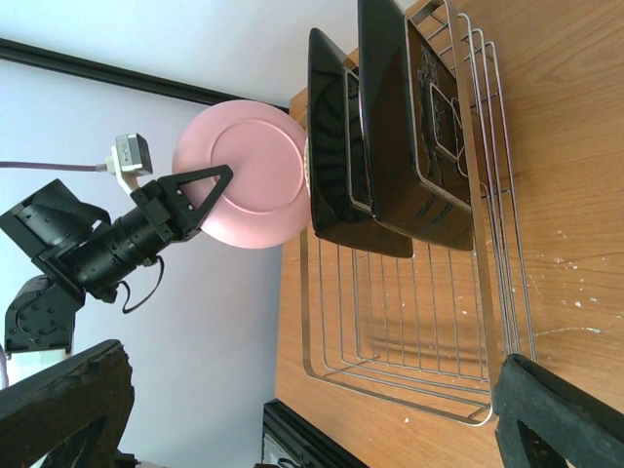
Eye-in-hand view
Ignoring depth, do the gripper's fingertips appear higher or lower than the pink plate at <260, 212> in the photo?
Lower
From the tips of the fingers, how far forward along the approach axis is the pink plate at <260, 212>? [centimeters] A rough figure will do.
35 cm
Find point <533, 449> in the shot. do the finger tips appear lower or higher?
Higher
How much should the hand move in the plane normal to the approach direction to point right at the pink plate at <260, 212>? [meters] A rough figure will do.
Left: 0.07 m / down: 0.12 m
